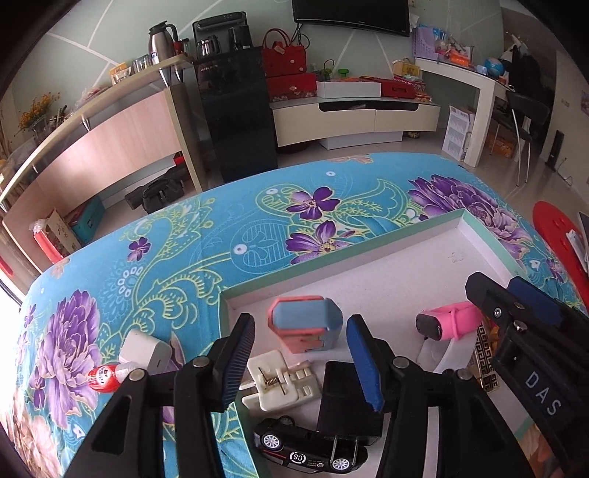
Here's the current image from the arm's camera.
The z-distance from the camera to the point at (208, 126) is 902 mm.
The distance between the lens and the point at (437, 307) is 177 mm.
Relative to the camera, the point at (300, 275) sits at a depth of 198 mm.
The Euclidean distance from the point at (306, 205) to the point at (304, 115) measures 1042 mm.
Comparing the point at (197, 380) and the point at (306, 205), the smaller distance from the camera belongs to the point at (197, 380).
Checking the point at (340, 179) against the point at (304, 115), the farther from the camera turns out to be the point at (304, 115).
